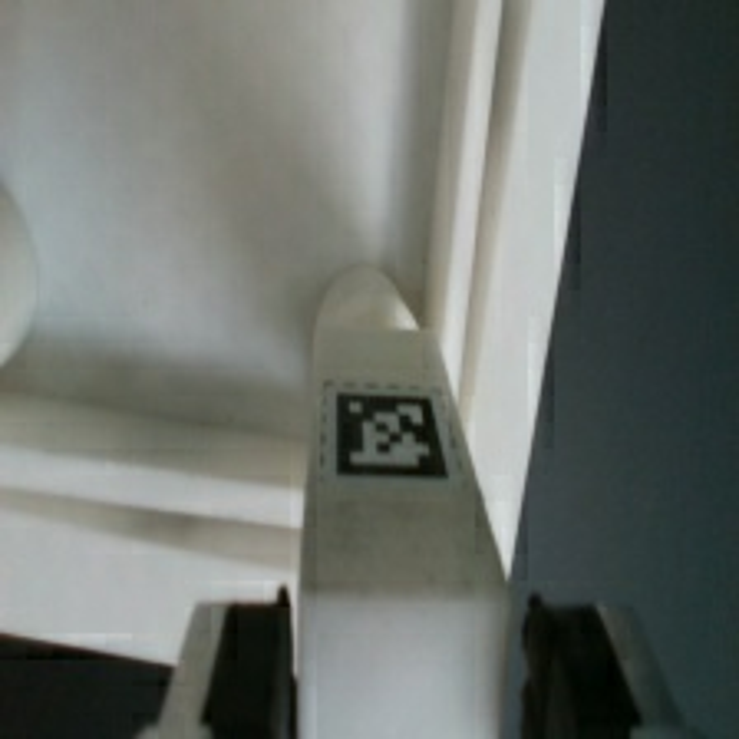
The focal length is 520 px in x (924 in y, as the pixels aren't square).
Work out how far pixel (357, 536) is from the camera's viewpoint.

About 8.3 cm

Tell me the distance from the camera to the leg seen at (397, 463).

About 9.5 cm

Where along the depth axis is pixel (381, 592), counting from the camera?

About 6.7 cm

Estimate the distance between the camera and pixel (585, 410).

About 19.3 cm

Between pixel (687, 427) and pixel (338, 473), which is nearer the lens?

Pixel (338, 473)

Is the camera more than 20 cm away from pixel (328, 542)? Write 1 for yes and 0 for no.

0

How far away does pixel (285, 394) sit from the point where this was shot?

About 17.0 cm

